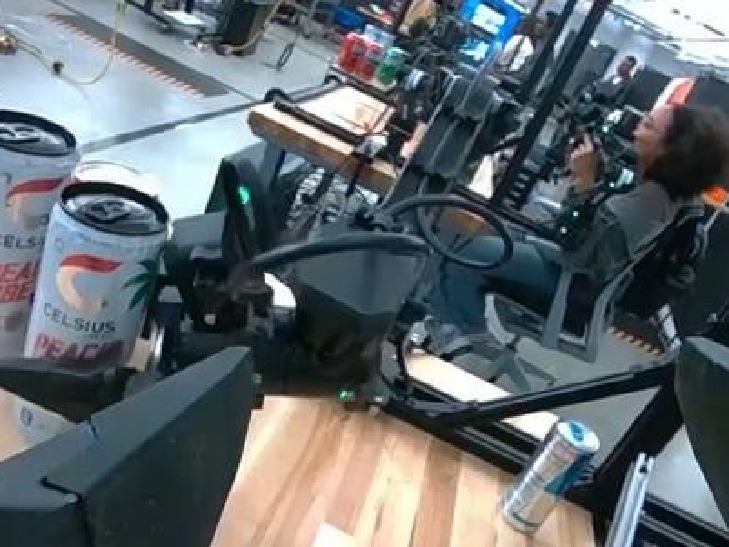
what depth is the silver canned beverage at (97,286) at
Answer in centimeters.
31 cm.
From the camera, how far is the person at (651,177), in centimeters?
176 cm.
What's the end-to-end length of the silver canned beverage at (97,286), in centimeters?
10 cm.
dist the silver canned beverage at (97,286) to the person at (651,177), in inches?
68 in.
